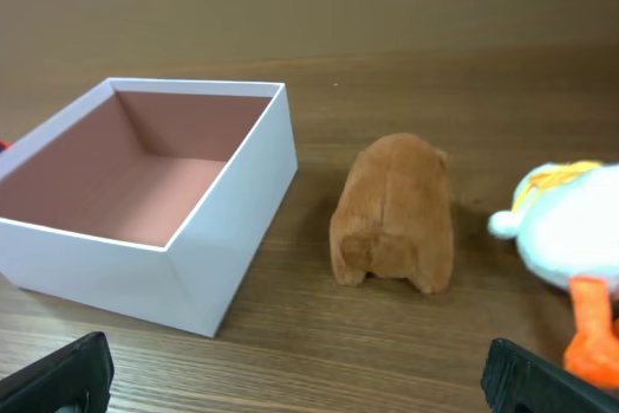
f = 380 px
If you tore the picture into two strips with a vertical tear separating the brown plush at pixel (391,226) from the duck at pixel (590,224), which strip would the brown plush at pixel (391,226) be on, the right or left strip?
Left.
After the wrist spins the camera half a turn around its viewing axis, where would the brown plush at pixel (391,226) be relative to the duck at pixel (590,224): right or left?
Right.
